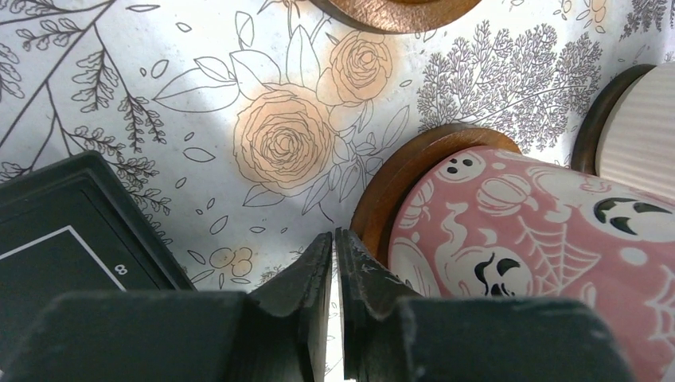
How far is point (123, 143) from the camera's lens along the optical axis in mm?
104

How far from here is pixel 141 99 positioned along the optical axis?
10.2cm

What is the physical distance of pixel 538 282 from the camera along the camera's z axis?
95 millimetres

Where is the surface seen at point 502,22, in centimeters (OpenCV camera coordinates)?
(7.3, -7.7, 15.2)

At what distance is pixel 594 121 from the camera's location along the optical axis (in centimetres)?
20.2

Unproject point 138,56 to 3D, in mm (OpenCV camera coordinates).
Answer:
(-58, -40, 98)

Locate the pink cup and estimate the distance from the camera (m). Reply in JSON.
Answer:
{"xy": [518, 239], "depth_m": 0.104}

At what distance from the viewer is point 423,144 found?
148mm

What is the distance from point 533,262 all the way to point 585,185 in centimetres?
3.7

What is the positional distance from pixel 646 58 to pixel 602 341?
0.871 ft

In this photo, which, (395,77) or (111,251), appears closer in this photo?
(111,251)

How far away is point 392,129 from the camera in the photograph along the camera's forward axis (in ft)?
0.48

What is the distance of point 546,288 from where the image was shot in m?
0.09

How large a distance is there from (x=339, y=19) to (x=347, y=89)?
24mm

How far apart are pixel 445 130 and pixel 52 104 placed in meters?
0.14

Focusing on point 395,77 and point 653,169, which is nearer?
point 395,77

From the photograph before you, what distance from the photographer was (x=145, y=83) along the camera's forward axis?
101mm

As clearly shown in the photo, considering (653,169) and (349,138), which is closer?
(349,138)
